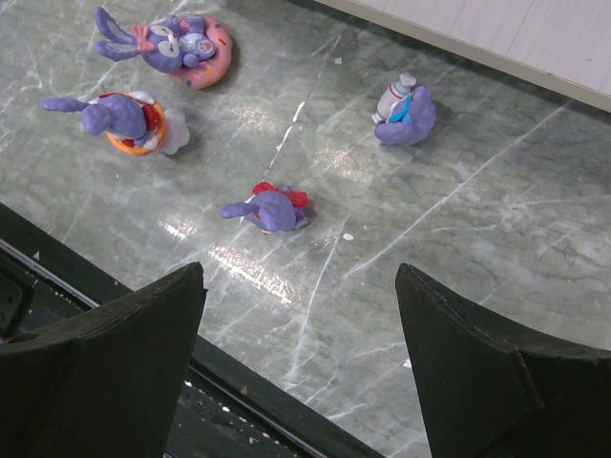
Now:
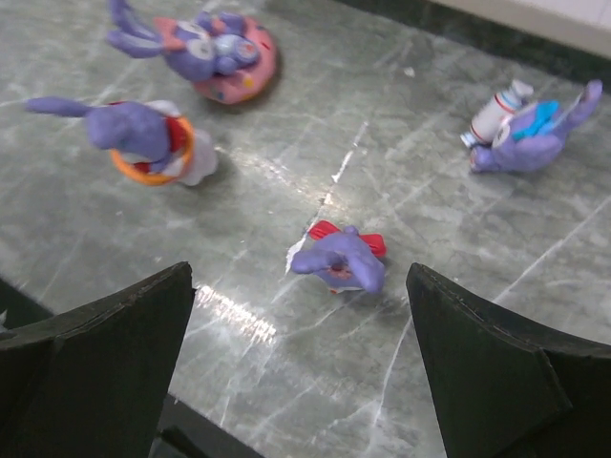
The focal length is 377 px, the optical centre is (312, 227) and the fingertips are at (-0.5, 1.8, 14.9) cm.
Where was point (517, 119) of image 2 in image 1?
[397, 105]
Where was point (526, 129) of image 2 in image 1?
[398, 114]
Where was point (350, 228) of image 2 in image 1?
[285, 187]
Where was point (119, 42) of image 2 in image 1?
[104, 51]
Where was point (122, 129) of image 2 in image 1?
[108, 119]
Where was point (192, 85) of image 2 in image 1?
[167, 74]
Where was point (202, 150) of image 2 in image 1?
[177, 127]
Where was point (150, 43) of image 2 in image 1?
[129, 47]
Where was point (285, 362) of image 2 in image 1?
[240, 286]
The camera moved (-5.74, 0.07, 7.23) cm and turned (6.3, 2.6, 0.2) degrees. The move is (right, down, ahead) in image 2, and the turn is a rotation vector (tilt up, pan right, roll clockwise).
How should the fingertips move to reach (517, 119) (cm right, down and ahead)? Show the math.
Match in image 1: (397, 105)
Lens distortion: small
Without the rotation = (397, 105) rotated by (-6.3, -2.6, -0.2) degrees = (377, 150)
Parallax in x = 377 - 517 = -140 px
Pixels from centre = 377 - 312 = 65 px
Depth = (focal length × move right - pixels from centre × move ahead) / parallax = (377 × (-5.74) - 65 × 7.23) / (-140) = (-2163.98 - 469.95) / (-140) = -2633.93 / (-140) = 18.8 cm
Right of the camera ≈ 10.4 cm
Down from the camera ≈ -5.4 cm
Offset = (right, down, depth) - fingertips = (10.4, -5.4, 18.8) - (-0.5, 1.8, 14.9) = (10.9, -7.2, 3.9) cm
Would closing now pinch that exact spot? no
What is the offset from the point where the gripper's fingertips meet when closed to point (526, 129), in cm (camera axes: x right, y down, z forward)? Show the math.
Match in image 1: (398, 114)
Lens distortion: small
Without the rotation = (398, 114) rotated by (-6.3, -2.6, -0.2) degrees = (378, 158)
Parallax in x = 378 - 526 = -148 px
Pixels from centre = 378 - 312 = 66 px
Depth = (focal length × move right - pixels from centre × move ahead) / parallax = (377 × (-5.74) - 66 × 7.23) / (-148) = (-2163.98 - 477.18) / (-148) = -2641.16 / (-148) = 17.8 cm
Right of the camera = (x - centre x) × depth / focal length = (526 - 312) × 17.8 / 377 = 10.1 cm
Down from the camera = (y - centre y) × depth / focal length = (129 - 227) × 17.8 / 377 = -4.6 cm
Offset = (right, down, depth) - fingertips = (10.1, -4.6, 17.8) - (-0.5, 1.8, 14.9) = (10.6, -6.4, 2.9) cm
Would closing now pinch that exact spot? no
